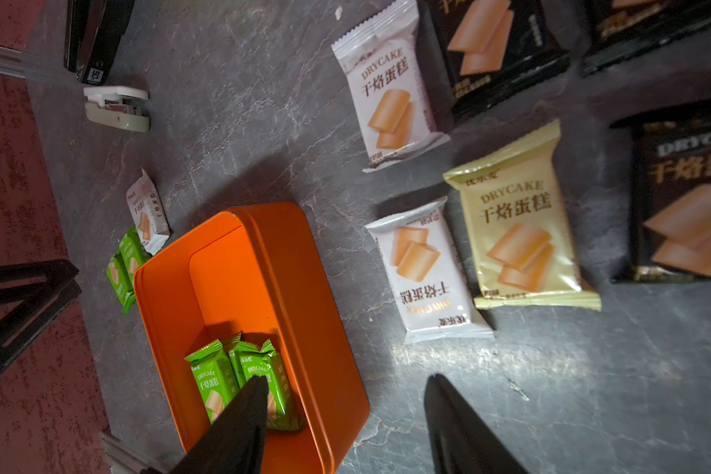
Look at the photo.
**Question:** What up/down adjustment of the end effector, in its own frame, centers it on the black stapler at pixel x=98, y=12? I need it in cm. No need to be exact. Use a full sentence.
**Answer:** The TCP, moving up or down in the gripper's own frame to center on the black stapler at pixel x=98, y=12, needs to go 16 cm up.

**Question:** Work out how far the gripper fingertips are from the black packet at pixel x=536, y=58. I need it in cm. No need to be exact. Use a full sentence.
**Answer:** Measured from the fingertips, the black packet at pixel x=536, y=58 is 16 cm away.

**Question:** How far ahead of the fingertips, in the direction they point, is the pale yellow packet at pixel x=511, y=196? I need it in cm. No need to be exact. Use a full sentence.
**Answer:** In the pointing direction, the distance still to close between the jaws and the pale yellow packet at pixel x=511, y=196 is 7 cm.

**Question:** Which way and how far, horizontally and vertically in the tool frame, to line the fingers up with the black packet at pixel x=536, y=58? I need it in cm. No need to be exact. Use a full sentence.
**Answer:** Aligning the claw with the black packet at pixel x=536, y=58 in gripper coordinates takes 9 cm right and 10 cm up.

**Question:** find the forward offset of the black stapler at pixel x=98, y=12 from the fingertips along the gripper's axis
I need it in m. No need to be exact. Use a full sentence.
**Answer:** To be level with the black stapler at pixel x=98, y=12, the gripper must still advance 0.31 m.

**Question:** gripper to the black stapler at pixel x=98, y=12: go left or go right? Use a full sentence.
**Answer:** For alignment with the black stapler at pixel x=98, y=12, the direction of travel is left.

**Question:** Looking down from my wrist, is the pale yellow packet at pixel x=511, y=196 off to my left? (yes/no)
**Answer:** No.

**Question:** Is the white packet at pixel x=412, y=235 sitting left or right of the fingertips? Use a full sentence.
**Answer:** Relative to the end effector, the white packet at pixel x=412, y=235 falls on the right.

